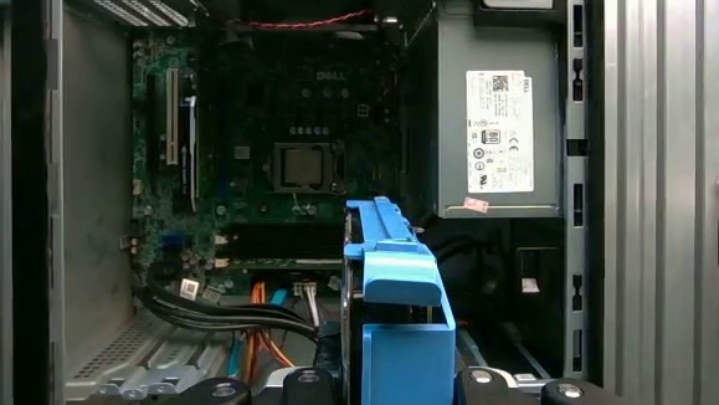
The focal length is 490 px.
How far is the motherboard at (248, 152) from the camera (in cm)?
44.4
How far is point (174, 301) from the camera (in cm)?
37.6
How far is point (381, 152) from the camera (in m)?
0.451
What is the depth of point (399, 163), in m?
0.454
